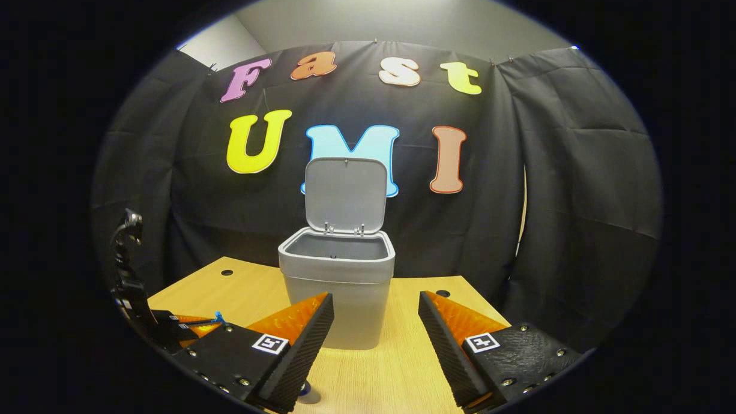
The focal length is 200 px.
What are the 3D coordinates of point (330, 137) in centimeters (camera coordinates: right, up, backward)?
(-13.8, 28.9, -64.3)

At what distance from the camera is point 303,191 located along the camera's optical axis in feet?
2.195

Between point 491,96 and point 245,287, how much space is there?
1369mm

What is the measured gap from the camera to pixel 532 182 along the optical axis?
54.2 centimetres

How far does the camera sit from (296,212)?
0.686 meters

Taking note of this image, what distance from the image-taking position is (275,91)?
2.065ft

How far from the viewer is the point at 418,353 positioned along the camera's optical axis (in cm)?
29.7

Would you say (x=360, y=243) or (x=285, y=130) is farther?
(x=285, y=130)

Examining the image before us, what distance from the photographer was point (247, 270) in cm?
65.1

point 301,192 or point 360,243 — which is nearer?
point 360,243

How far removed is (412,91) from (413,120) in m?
0.165

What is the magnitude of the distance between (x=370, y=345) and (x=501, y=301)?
0.739 meters

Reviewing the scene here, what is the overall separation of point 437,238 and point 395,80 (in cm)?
77.8

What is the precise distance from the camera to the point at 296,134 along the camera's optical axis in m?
0.650

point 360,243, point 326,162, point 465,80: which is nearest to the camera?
point 326,162

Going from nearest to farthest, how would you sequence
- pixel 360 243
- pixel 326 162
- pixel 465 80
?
1. pixel 326 162
2. pixel 360 243
3. pixel 465 80

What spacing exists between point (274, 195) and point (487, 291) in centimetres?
106.6

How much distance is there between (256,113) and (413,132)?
0.673 metres

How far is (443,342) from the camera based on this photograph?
74 mm

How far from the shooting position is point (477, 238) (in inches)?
27.14

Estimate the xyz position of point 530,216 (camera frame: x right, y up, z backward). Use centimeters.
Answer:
(65.1, -3.6, -55.9)

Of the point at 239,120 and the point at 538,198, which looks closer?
the point at 538,198

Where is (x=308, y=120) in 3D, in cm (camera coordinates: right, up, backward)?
(-23.4, 38.3, -64.5)
